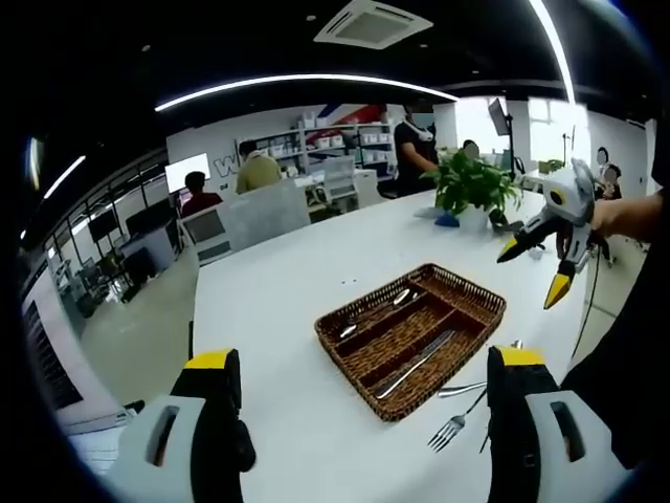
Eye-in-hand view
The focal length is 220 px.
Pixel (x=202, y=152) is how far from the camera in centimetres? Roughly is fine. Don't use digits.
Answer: Three hundred fifty-two centimetres.
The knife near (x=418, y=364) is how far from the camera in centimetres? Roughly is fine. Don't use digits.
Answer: Thirty-six centimetres.
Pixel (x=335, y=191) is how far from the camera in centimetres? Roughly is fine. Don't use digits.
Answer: Two hundred seventy-five centimetres.
